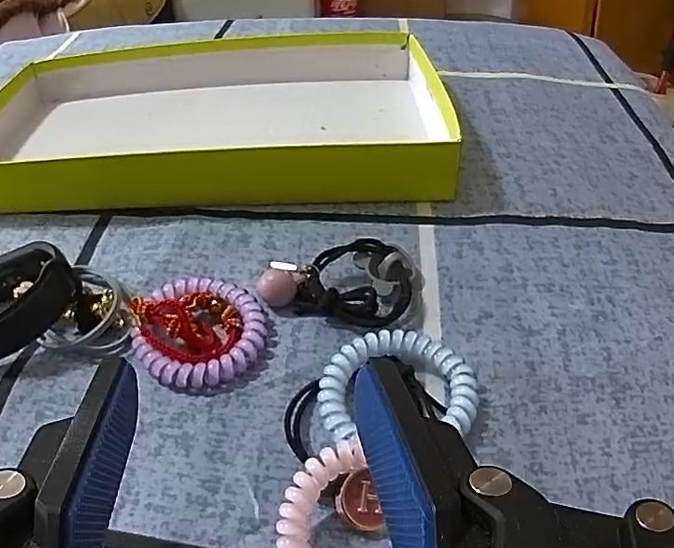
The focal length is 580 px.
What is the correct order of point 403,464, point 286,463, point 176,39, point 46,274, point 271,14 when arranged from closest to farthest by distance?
point 403,464 → point 286,463 → point 46,274 → point 176,39 → point 271,14

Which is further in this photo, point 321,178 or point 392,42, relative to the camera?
point 392,42

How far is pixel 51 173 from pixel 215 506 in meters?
0.183

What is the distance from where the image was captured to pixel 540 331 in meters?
0.217

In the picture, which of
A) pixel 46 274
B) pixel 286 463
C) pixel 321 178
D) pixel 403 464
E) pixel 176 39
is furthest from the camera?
pixel 176 39

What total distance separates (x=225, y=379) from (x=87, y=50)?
1.276 feet

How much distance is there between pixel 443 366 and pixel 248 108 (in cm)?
22.3

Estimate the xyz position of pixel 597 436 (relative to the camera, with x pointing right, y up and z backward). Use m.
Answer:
(0.092, -0.057, -0.181)

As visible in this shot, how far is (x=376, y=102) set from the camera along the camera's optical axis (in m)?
0.354

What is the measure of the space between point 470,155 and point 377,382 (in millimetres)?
225

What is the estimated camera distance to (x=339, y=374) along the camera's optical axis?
0.627 ft

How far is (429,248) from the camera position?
0.253 metres

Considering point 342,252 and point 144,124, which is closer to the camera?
point 342,252

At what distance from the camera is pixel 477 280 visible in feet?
0.783

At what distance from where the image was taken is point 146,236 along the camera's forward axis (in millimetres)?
258

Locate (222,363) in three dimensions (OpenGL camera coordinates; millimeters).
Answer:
(-40, -32, -198)

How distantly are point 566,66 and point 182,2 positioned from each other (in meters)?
1.254

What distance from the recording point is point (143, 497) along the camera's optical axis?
16.4cm

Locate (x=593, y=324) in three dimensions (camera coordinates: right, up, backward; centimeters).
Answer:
(10.5, -2.1, -21.8)

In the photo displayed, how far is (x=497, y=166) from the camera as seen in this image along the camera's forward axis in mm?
301

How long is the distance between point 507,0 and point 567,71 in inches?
62.21

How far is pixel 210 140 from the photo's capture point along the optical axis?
0.321 metres
